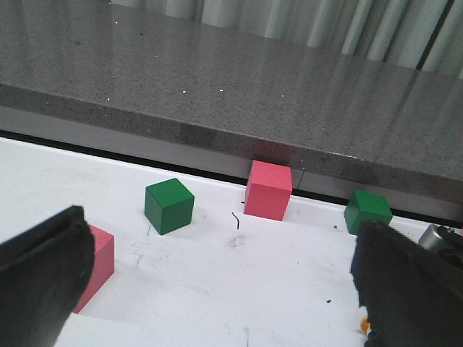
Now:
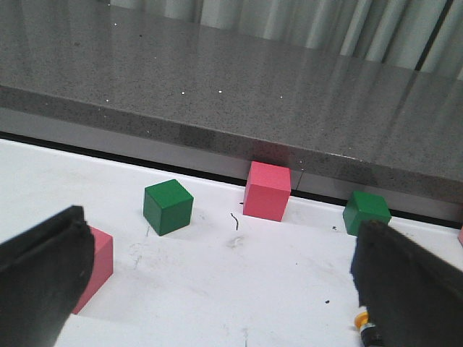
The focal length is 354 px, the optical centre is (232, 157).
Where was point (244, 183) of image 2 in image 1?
[246, 183]
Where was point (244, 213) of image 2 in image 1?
[245, 212]
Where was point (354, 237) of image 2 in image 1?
[355, 237]
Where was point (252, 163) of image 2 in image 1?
[253, 162]
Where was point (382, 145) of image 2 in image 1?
[383, 144]
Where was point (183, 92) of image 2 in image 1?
[184, 90]
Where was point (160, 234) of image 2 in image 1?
[161, 233]
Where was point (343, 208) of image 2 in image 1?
[345, 207]
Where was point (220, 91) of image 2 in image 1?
[221, 90]
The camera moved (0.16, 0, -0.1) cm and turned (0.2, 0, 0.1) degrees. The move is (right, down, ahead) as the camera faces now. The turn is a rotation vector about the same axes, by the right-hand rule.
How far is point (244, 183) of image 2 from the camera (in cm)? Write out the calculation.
Same point in image 1: (246, 183)
Lens distortion: small
Corrected for the turn = (246, 183) rotated by (-0.2, 0, -0.1) degrees = (246, 184)
Parallax in x = 246 - 244 = 2 px, too small to triangulate
Depth by eye: about 59.5 cm
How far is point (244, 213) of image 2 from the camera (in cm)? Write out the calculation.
Same point in image 1: (245, 212)
Lens distortion: small
Corrected for the turn = (245, 212) rotated by (-0.2, 0, -0.1) degrees = (245, 213)
Parallax in x = 245 - 244 = 1 px, too small to triangulate
Depth by eye: about 53.1 cm
